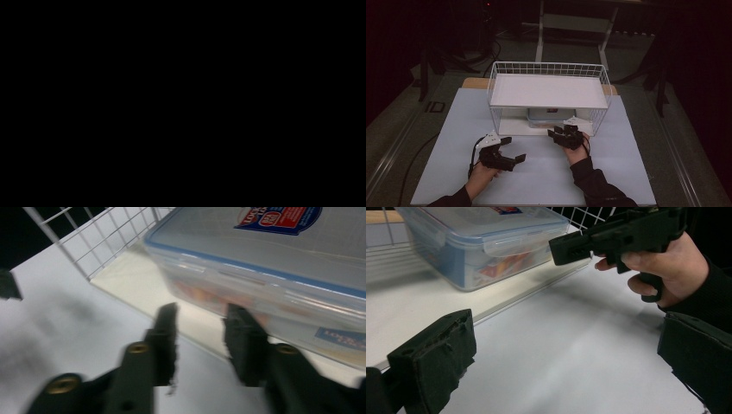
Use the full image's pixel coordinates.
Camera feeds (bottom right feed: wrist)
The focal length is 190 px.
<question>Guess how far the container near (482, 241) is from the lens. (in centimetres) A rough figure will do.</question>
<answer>18 centimetres, roughly.</answer>
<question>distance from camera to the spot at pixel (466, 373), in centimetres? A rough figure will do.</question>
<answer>Close to 16 centimetres.</answer>
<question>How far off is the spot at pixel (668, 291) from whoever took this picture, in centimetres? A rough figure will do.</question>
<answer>About 24 centimetres.</answer>
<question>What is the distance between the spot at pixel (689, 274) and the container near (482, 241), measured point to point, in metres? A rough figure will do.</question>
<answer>My estimate is 0.23 metres.</answer>
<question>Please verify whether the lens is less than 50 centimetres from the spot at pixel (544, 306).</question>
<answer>yes</answer>
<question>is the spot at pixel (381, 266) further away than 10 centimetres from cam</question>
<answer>yes</answer>
